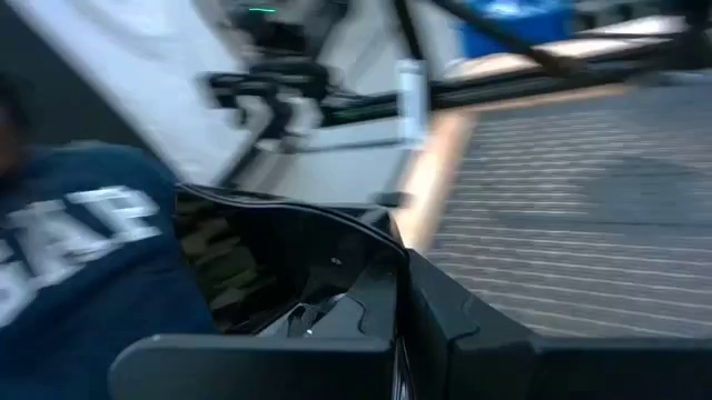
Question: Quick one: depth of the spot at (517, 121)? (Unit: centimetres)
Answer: I'd estimate 54.0 cm.

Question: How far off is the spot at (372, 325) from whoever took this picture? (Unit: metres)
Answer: I'd say 0.062 m.

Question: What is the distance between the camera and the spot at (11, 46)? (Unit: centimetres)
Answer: The depth is 161.5 cm.

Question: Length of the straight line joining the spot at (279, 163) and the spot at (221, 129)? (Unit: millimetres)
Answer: Straight line: 450 mm.

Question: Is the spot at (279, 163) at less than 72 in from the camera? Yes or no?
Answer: No

